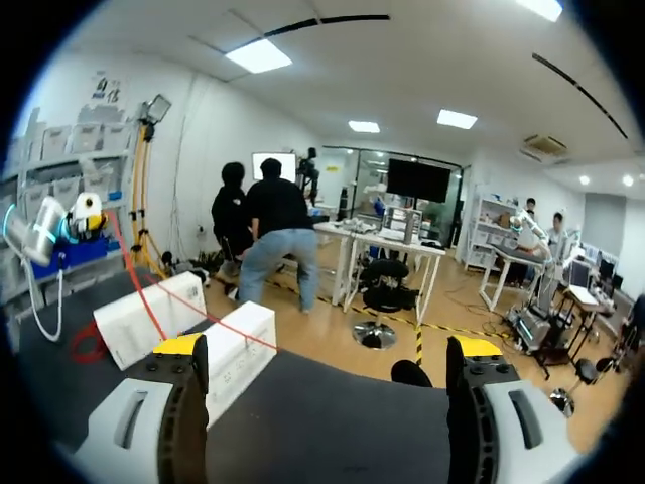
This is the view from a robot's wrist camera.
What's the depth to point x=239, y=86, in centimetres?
Close to 239.1 cm.
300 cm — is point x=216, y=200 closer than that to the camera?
Yep
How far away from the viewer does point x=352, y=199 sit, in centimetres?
Roughly 527.3 cm from the viewpoint.
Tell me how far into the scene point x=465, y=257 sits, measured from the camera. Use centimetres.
About 377.5 cm.
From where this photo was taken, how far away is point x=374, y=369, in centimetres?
It's roughly 126.2 cm from the lens.
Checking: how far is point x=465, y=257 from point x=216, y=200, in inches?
Roughly 174.5 in.
